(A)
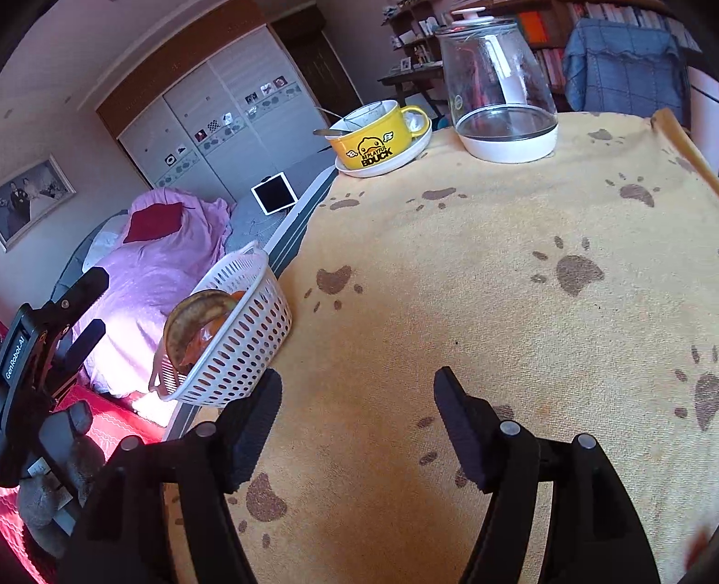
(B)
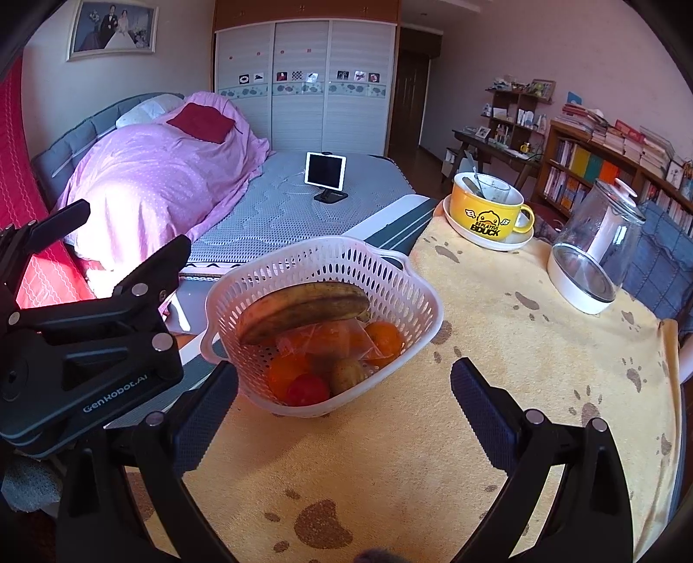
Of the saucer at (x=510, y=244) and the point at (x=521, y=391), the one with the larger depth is the saucer at (x=510, y=244).
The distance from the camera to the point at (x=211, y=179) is 109.0 cm.
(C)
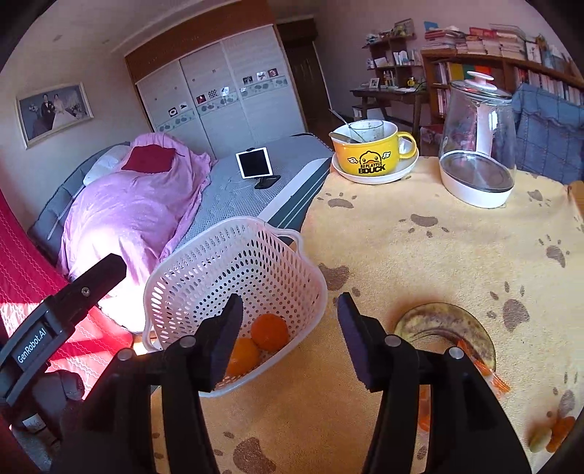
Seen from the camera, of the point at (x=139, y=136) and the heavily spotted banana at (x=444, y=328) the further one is the point at (x=139, y=136).
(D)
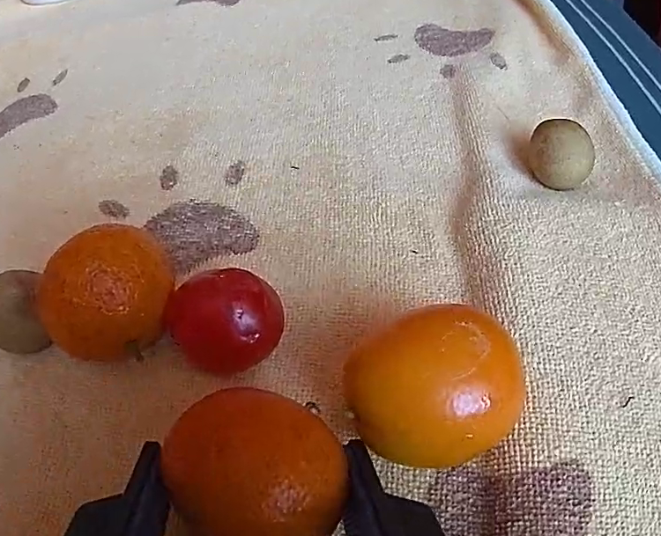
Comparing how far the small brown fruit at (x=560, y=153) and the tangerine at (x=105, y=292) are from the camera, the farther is the small brown fruit.
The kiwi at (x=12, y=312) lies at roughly 13.9 cm from the camera.
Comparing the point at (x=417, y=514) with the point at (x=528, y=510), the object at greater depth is the point at (x=528, y=510).
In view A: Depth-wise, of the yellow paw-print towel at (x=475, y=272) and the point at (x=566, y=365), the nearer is the point at (x=566, y=365).
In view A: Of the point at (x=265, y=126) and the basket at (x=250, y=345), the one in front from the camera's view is the basket at (x=250, y=345).
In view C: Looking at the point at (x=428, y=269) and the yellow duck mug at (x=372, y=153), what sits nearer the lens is the point at (x=428, y=269).
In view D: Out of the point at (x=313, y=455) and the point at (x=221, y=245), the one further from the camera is the point at (x=221, y=245).
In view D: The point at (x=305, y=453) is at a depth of 9.7 cm.
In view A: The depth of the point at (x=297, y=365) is 24.3 cm.
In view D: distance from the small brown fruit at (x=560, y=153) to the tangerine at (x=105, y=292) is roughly 15.0 cm
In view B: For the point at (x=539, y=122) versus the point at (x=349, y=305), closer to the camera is the point at (x=349, y=305).
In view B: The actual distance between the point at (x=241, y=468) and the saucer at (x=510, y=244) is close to 44.8 cm.
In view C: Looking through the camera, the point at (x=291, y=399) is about 16.7 cm away.
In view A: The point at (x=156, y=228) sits 146.5 cm from the camera.
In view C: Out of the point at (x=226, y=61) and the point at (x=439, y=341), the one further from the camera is the point at (x=226, y=61).
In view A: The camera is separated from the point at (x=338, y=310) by 26.4 cm.
